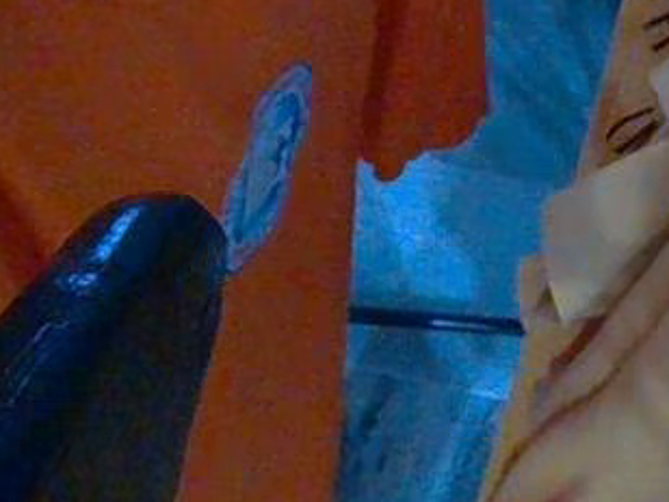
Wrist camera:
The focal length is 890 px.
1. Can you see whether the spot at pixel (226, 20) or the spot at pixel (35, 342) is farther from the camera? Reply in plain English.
The more distant is the spot at pixel (226, 20).
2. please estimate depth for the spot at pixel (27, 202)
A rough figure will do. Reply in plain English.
Approximately 23 cm.
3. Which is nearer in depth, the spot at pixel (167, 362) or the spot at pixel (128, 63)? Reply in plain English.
Looks like the spot at pixel (167, 362).
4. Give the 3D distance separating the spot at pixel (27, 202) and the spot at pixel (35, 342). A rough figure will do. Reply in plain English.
Around 16 cm, point to point.
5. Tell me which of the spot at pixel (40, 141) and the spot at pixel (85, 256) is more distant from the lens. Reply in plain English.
The more distant is the spot at pixel (40, 141).
